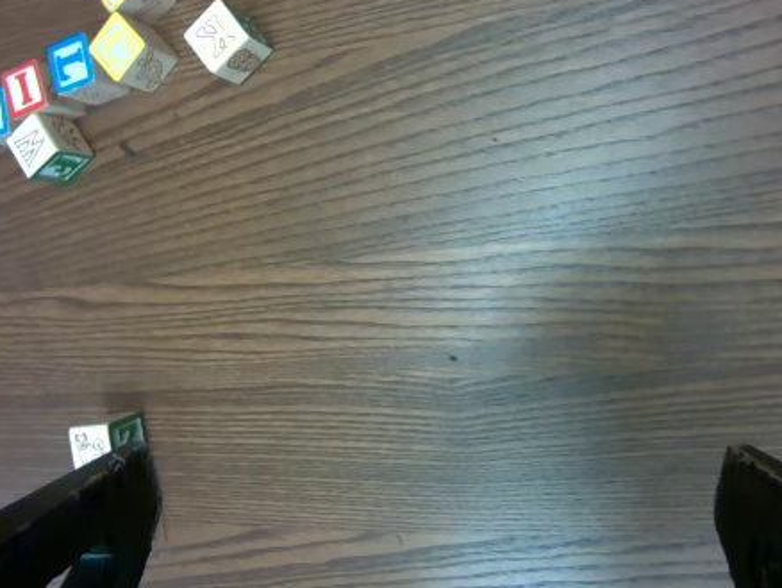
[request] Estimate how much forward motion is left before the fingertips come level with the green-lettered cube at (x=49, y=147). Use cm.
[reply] 27.8 cm.
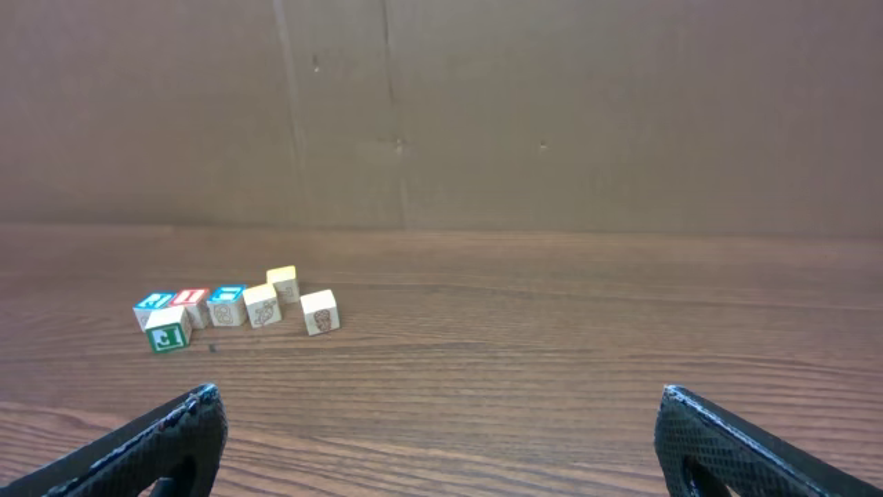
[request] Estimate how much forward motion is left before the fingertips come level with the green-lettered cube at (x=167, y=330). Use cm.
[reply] 27.2 cm.
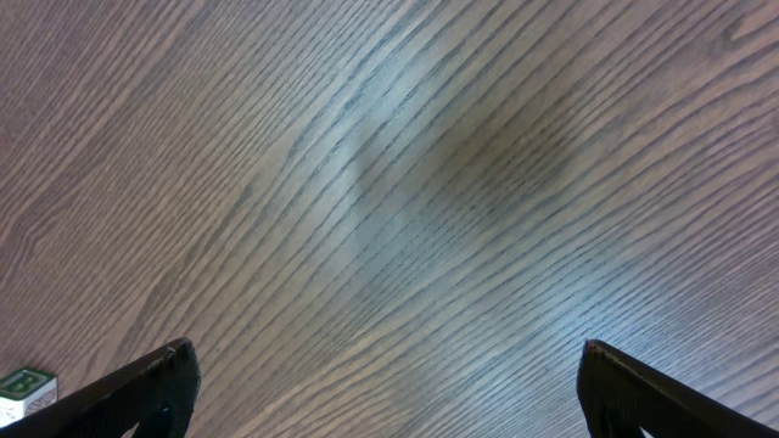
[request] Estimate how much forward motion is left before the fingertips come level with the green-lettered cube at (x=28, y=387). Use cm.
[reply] 14.4 cm.
